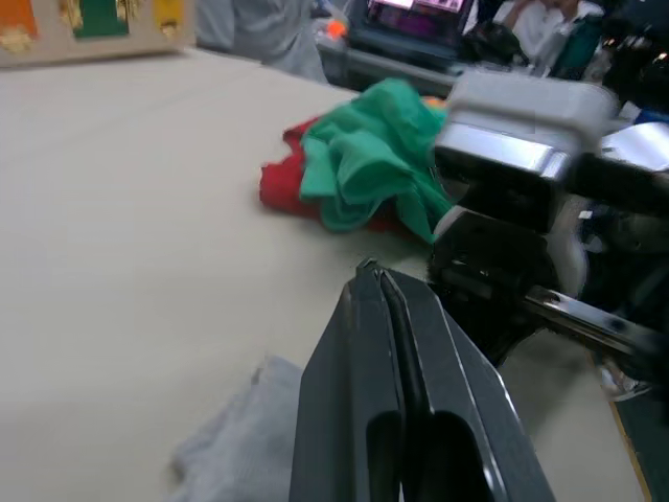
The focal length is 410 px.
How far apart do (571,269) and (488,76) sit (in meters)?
0.09

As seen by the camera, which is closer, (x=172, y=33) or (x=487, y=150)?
(x=487, y=150)

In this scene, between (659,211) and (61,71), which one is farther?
(61,71)

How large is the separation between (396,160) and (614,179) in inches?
5.45

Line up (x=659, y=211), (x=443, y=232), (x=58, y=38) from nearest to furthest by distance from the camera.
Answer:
(x=659, y=211) < (x=443, y=232) < (x=58, y=38)

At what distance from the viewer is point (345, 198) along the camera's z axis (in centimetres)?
26.3

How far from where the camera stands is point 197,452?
0.14m

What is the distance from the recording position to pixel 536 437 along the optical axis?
18.0 cm

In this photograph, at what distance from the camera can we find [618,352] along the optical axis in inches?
5.76

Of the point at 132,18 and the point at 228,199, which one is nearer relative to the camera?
the point at 228,199

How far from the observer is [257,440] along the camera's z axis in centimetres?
14.5

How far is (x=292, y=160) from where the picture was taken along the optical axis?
1.030ft

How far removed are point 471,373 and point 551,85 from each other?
0.11m

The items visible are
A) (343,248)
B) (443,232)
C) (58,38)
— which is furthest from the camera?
(58,38)

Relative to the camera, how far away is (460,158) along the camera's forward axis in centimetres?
14.0

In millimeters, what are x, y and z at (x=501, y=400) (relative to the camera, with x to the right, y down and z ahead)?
(25, 23, 61)

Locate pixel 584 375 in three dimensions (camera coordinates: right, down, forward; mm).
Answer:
(139, 70, 224)

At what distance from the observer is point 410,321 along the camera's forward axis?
0.232 ft

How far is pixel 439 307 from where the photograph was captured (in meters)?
0.07

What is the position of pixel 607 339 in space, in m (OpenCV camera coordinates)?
(0.100, 0.033, 0.147)

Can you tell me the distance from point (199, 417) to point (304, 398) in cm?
10.2

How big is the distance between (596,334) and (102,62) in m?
0.60

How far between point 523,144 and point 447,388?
9.9 centimetres
